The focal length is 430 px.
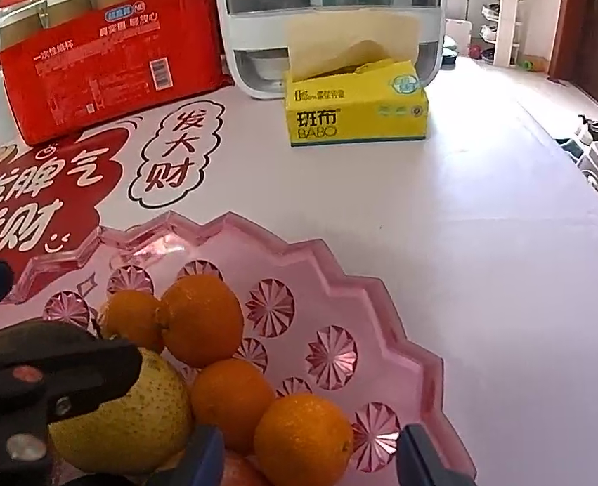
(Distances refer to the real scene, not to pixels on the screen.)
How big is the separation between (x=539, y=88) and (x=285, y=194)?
2719 millimetres

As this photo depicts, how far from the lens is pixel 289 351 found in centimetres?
20.4

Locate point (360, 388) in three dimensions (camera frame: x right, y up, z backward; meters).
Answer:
(0.026, -0.062, -0.174)

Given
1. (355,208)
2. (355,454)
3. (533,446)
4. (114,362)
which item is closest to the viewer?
(114,362)

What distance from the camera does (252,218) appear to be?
0.337 m

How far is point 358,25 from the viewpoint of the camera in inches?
14.83

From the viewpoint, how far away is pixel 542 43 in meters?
2.530

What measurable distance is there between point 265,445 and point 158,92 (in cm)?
48.8

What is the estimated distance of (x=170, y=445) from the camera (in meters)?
0.161

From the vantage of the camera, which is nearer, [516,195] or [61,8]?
[516,195]

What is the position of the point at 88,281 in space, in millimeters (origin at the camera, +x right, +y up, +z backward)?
(-122, -19, -228)

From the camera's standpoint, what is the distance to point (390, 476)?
0.142 meters

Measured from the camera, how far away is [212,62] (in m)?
0.524

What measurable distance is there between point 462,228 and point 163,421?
0.251 m

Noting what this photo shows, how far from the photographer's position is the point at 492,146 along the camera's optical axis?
1.310 ft

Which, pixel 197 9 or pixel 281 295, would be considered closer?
pixel 281 295

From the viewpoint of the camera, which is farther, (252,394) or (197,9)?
(197,9)

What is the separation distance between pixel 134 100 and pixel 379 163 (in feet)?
1.089

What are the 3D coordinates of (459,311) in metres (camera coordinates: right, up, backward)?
(0.101, -0.041, -0.256)

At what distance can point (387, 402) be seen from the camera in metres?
0.161

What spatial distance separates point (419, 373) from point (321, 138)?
29.1 cm

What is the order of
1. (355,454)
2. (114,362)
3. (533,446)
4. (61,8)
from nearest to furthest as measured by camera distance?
(114,362) → (355,454) → (533,446) → (61,8)

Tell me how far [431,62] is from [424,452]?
1.507ft
